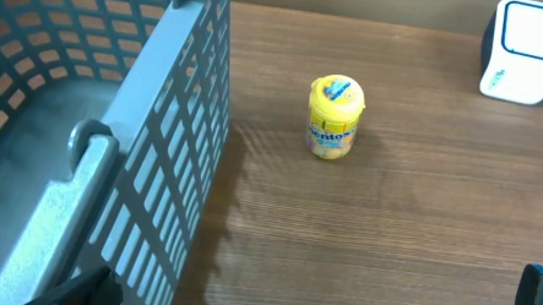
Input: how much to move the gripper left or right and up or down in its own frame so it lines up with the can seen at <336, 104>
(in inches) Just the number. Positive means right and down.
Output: (0.7, 2.6)
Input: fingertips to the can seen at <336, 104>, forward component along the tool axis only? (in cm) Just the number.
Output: 30.8
